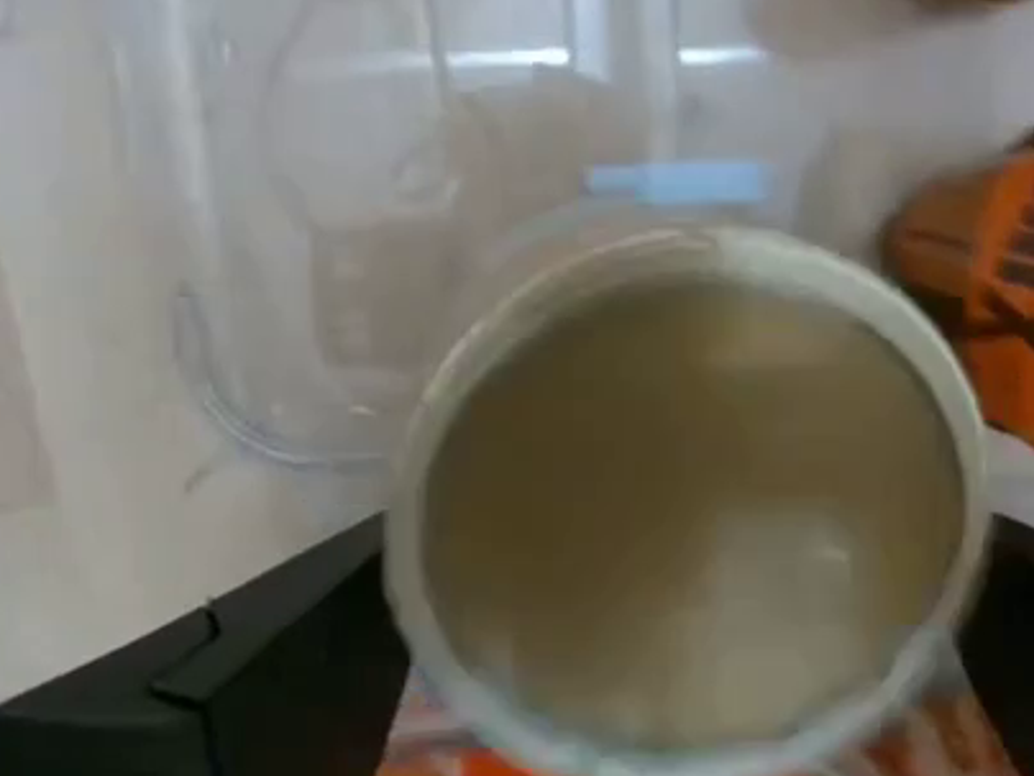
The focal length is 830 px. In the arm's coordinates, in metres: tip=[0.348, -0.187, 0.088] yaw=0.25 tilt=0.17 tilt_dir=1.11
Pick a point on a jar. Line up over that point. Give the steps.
Jar: pixel (684, 531)
Spot straight below the gripper: (677, 533)
Error right in the image ≈ -0.004 m
Error up in the image ≈ 0.009 m
Image right, in the arm's axes = (cos(yaw), sin(yaw)) = (cos(0.25), sin(0.25)) = (0.969, 0.247)
Image up, in the arm's axes = (-sin(yaw), cos(yaw)) = (-0.247, 0.969)
Move = error right × image right + error up × image up = -0.004 × (0.969, 0.247) + 0.009 × (-0.247, 0.969) = (-0.006, 0.008) m
Target = tip + move = (0.348, -0.187) + (-0.006, 0.008) = (0.342, -0.179) m
Distance to move = √((-0.006)² + 0.008²) = 0.010 m
Lined up to begin with (within 0.02 m)? 0.010 < 0.02, so yes
